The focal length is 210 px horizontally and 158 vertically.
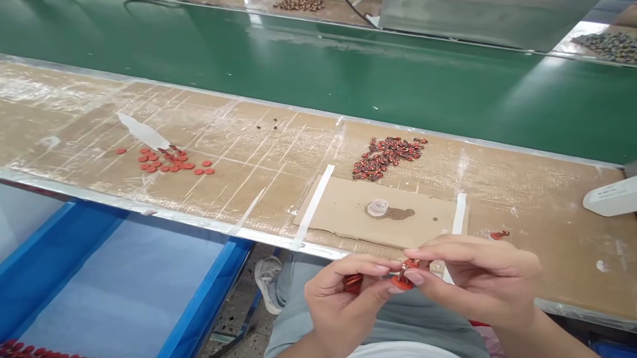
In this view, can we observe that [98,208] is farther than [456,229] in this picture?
Yes

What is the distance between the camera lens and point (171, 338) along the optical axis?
1.244 feet

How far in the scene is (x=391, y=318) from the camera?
0.34m

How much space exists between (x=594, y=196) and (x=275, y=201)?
61.1 cm

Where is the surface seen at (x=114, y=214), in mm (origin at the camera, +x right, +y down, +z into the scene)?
(-591, 145, 680)

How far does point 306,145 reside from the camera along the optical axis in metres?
0.50

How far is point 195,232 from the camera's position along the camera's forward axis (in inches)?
24.87

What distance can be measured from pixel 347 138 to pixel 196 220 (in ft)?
1.25

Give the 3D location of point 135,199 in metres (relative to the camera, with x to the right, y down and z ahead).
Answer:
(-0.348, 0.057, 0.449)

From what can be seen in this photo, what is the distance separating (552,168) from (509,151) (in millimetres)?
101

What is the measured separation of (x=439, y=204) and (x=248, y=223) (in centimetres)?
35.9

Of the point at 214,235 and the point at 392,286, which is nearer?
the point at 392,286

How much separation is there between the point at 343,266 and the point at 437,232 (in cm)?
25.8

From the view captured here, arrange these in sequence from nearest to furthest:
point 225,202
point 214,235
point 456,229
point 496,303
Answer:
point 496,303 → point 456,229 → point 225,202 → point 214,235

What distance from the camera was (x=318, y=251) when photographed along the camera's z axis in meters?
0.34

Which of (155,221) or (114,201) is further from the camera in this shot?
(155,221)

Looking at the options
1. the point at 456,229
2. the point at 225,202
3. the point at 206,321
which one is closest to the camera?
the point at 456,229

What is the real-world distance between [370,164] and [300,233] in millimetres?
232

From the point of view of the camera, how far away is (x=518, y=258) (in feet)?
0.42

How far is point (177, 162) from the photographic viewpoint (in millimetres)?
497

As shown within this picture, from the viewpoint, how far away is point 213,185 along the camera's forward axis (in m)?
0.45

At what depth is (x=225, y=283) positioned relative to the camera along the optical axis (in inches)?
20.40

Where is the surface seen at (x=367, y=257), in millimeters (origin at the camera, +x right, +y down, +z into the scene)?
(44, 94, 179)
